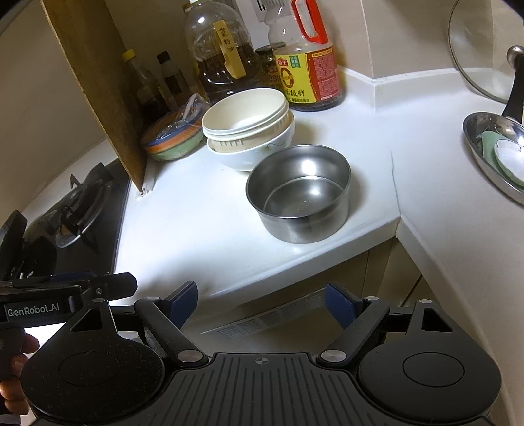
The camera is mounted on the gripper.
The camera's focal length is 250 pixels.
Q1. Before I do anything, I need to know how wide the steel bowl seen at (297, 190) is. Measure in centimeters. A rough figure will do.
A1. 11

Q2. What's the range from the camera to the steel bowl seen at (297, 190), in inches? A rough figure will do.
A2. 12

